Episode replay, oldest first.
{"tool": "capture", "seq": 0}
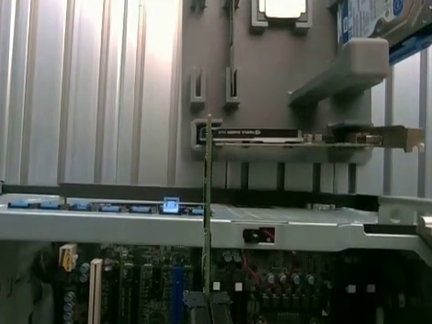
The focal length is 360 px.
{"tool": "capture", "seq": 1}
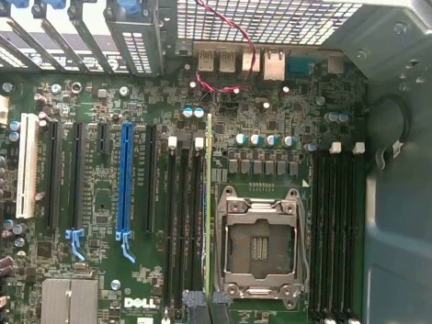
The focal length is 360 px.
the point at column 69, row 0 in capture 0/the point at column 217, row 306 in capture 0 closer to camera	the point at column 217, row 306 in capture 0
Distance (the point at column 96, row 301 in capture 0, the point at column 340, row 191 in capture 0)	11.1 inches
